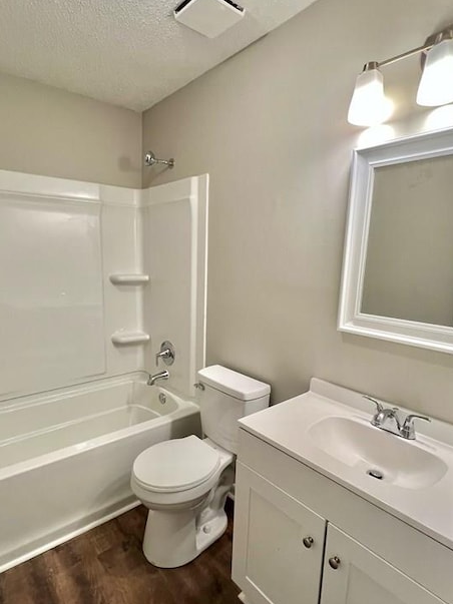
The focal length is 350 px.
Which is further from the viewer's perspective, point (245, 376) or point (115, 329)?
point (115, 329)

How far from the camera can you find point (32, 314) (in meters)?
2.17

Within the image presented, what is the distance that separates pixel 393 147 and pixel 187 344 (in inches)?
59.7

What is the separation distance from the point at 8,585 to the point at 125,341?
4.87 ft

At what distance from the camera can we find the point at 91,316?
2426 millimetres

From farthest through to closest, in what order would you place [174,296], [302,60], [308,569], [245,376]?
[174,296]
[245,376]
[302,60]
[308,569]

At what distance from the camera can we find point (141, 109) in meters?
2.53

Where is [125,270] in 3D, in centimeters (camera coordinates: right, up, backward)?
(-77, 23, -258)

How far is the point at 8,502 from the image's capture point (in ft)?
4.95

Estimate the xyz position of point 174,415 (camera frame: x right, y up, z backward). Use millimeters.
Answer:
(-323, -697, -2088)

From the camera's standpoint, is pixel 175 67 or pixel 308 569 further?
pixel 175 67

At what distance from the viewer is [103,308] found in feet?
8.15

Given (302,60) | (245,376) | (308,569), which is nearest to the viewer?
(308,569)

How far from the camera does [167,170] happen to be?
2.39 m

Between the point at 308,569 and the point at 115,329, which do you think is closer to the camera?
the point at 308,569

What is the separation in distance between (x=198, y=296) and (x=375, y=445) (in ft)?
4.18

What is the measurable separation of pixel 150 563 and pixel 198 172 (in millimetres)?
2094

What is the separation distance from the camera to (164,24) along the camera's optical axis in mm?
1605

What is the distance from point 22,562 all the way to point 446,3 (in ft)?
9.00

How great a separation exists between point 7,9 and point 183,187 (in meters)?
1.10

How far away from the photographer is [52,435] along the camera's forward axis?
2189 millimetres

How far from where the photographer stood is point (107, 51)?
1.81 metres

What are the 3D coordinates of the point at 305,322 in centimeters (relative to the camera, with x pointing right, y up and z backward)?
(36, -10, -162)
